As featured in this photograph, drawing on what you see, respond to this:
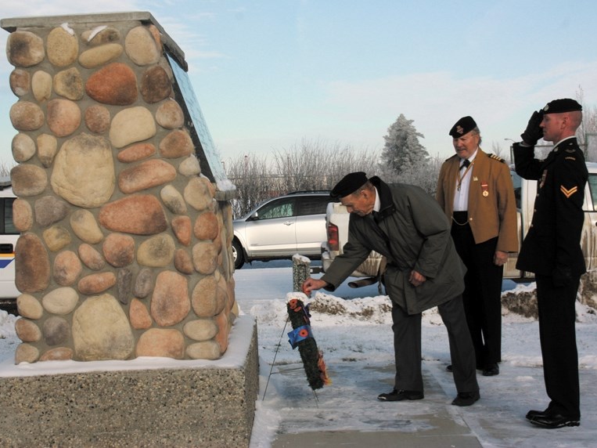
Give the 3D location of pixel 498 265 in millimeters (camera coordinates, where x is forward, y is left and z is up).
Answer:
(5453, -1549, -324)

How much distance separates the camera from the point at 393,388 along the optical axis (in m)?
4.88

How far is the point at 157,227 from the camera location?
3.68 metres

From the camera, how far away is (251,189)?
25.5m

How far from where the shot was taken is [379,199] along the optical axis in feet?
14.5

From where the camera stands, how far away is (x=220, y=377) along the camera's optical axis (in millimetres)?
3603

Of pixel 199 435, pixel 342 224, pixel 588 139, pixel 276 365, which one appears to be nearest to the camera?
pixel 199 435

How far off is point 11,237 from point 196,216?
7.31 meters

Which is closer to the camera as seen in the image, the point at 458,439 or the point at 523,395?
the point at 458,439

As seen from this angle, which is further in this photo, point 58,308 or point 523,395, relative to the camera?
point 523,395

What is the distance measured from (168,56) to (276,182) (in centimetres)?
2239

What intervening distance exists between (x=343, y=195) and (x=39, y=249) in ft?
5.76

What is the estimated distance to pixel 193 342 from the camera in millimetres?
3757

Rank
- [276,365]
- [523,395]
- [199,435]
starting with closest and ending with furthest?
[199,435] < [523,395] < [276,365]

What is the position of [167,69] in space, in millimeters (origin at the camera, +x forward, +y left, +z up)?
(3781, 700, 827)

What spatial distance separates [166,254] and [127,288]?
0.27 m

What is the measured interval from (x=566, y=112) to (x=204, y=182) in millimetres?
2161

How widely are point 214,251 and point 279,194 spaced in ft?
72.5

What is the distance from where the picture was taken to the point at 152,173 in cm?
367

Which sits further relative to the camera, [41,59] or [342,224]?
[342,224]

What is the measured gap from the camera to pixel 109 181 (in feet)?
12.1

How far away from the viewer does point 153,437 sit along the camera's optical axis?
11.8 feet

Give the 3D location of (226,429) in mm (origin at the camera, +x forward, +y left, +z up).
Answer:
(3597, 367, -1046)
